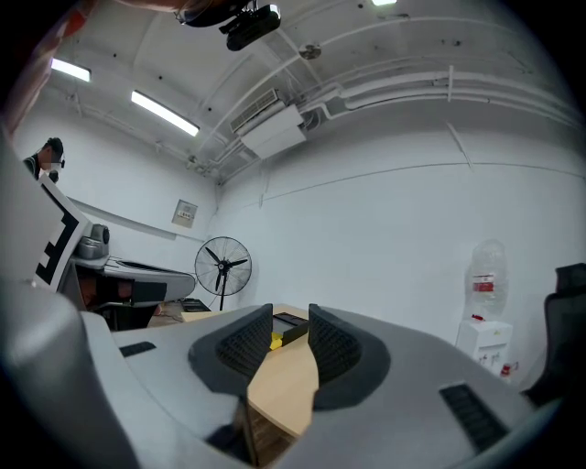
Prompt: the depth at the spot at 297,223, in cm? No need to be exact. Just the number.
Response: 153

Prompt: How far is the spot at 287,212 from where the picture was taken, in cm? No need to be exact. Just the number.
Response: 166

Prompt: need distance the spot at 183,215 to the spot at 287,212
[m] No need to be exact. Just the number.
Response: 2.34

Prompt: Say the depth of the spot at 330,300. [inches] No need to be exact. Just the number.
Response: 44

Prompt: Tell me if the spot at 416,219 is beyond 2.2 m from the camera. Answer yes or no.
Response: No

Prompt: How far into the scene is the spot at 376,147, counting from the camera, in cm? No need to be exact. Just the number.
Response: 120

